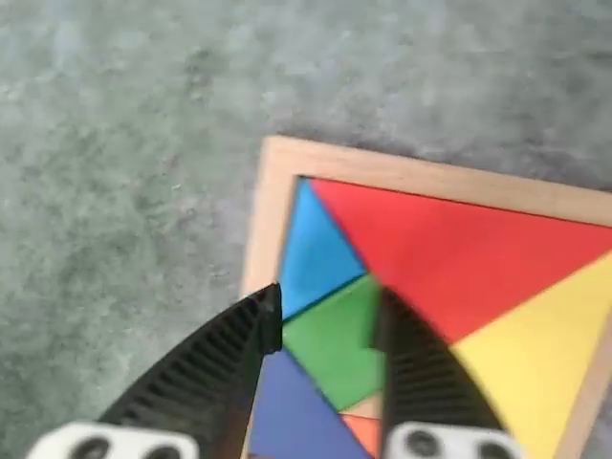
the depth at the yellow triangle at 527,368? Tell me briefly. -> I'd say 13.6 cm.
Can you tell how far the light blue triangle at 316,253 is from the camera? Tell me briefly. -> Somewhere near 13.3 cm.
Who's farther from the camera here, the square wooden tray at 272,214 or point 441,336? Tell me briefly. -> The square wooden tray at 272,214 is further away.
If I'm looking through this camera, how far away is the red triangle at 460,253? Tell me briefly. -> I'd estimate 13.0 cm.
